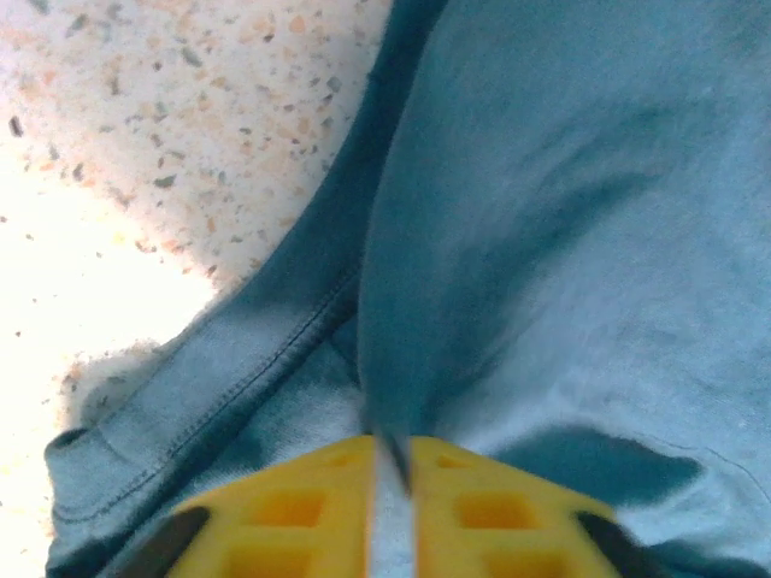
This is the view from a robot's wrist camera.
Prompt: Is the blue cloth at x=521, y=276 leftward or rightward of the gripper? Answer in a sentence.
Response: To reach the blue cloth at x=521, y=276, the hand has to go right.

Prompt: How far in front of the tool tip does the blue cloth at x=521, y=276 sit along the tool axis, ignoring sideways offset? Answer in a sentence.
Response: Only counting the approach direction, the blue cloth at x=521, y=276 is forward of the fingertip plane by 3.4 cm.

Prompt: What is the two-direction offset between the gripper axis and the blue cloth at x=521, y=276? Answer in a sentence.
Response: Move the gripper 3.0 cm to the right and 2.4 cm up.

